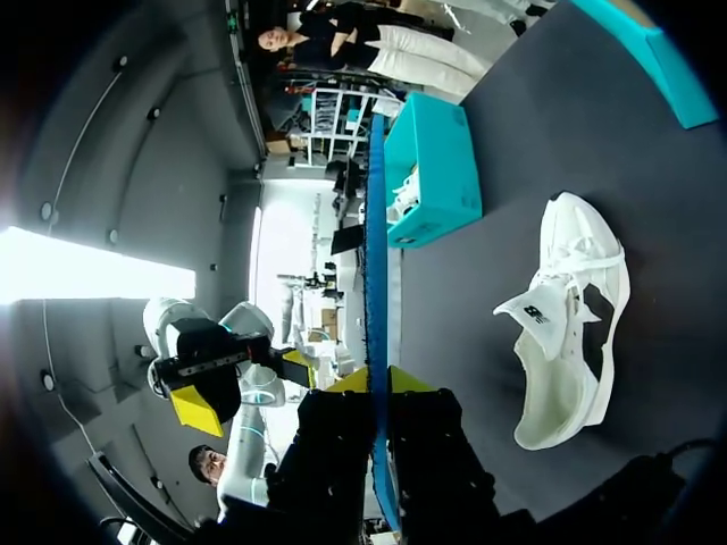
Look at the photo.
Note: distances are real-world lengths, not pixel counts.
**Question:** how far is it the spot at (316, 326) to the spot at (526, 288)
**Answer:** Approximately 428.3 centimeters

**Question:** How far from the spot at (235, 195) is the spot at (411, 369)?
**Answer:** Approximately 508.1 centimeters

**Question:** Work out which of the spot at (235, 195) and the spot at (575, 317) is closer to the camera.
**Answer:** The spot at (575, 317)

**Question:** Tell me how far into the scene the spot at (226, 147) sits, measured from the camera.
**Answer:** Approximately 328.4 centimeters

**Question:** Let me know the depth of the spot at (411, 369).
**Answer:** Approximately 76.8 centimeters

**Question:** Range to the spot at (526, 288)?
**Answer:** Approximately 32.3 centimeters

